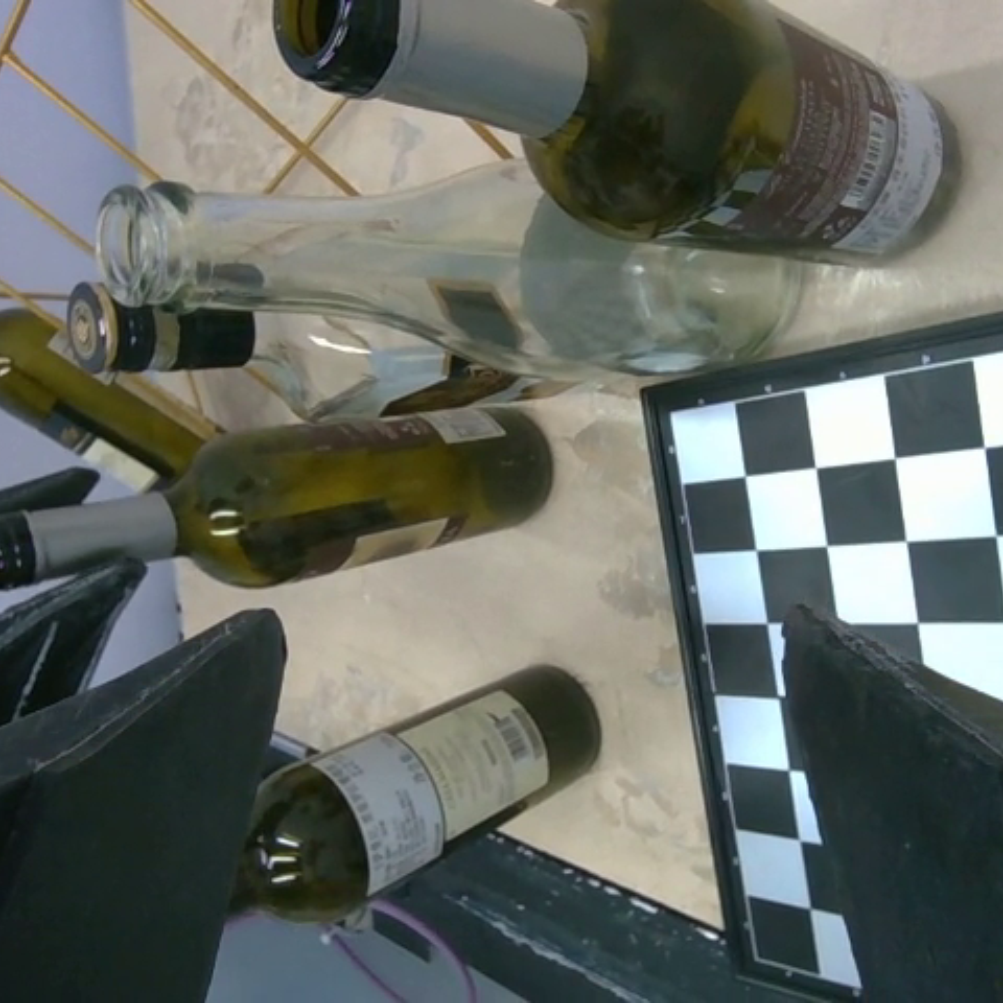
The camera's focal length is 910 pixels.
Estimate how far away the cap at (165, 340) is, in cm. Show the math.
Physical size ≈ 5.9 cm
Opposite edges: (66, 322), (251, 357)
Size in the image = sqrt((251 - 66)^2 + (357 - 322)^2) = 188 px
Distance from the camera = focal length * physical size / size in the image = 910 * 5.9 / 188 = 28.6 cm
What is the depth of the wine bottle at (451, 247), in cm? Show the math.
Physical size ≈ 5.6 cm
Opposite edges: (434, 343), (465, 172)
Size in the image = sqrt((465 - 434)^2 + (343 - 172)^2) = 174 px
Distance from the camera = focal length * physical size / size in the image = 910 * 5.6 / 174 = 29.3 cm
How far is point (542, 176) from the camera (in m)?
0.246
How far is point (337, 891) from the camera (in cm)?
40.2
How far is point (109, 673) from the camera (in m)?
0.885
